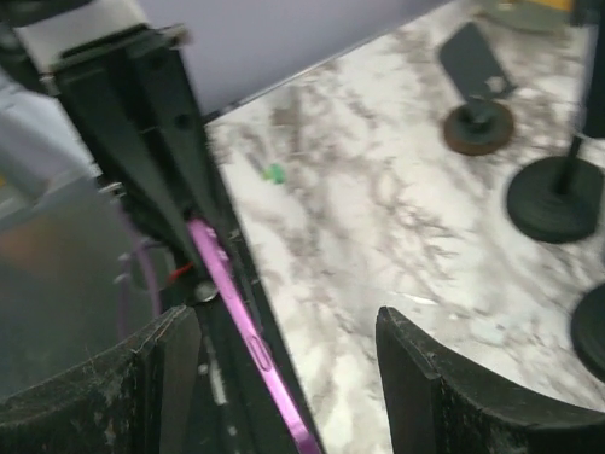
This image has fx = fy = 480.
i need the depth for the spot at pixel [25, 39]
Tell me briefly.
The depth is 23.1 cm.

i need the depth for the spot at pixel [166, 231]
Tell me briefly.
The depth is 27.5 cm.

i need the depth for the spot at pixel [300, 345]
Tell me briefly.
The depth is 52.4 cm.

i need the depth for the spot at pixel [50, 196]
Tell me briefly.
The depth is 81.5 cm.

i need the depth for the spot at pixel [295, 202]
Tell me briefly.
The depth is 64.4 cm.

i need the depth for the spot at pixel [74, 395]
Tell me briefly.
The depth is 7.7 cm.

